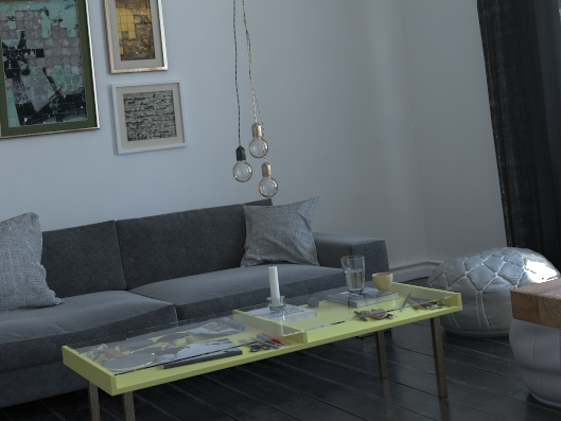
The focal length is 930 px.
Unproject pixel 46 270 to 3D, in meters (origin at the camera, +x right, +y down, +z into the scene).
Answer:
(-1.18, 0.29, 4.88)

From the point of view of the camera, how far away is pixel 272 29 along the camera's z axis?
19.3ft

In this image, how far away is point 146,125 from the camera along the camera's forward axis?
5.54 metres

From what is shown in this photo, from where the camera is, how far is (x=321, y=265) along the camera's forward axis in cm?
515

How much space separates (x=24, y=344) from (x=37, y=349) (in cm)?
6

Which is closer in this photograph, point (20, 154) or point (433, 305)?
point (433, 305)

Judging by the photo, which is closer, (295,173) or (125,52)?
(125,52)

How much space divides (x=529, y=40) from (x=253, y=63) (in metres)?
1.74

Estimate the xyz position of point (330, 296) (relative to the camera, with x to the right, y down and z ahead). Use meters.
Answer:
(0.60, 1.01, 11.34)

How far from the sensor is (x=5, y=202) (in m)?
5.21

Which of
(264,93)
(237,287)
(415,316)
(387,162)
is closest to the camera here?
(415,316)

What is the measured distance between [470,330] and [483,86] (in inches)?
68.6

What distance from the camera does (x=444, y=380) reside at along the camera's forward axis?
12.3 feet

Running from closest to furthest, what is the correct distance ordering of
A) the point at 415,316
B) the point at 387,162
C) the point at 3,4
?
1. the point at 415,316
2. the point at 3,4
3. the point at 387,162

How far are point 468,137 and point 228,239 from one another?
5.58ft

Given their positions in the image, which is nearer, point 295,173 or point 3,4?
point 3,4

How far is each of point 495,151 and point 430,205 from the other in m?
0.97

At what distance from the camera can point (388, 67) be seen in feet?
20.7

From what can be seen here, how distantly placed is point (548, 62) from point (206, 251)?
2144 millimetres

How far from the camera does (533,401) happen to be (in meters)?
3.58

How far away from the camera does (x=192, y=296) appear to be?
4523 millimetres

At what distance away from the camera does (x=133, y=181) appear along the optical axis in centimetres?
552

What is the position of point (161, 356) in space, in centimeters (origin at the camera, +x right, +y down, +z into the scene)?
(-130, 159, 1070)
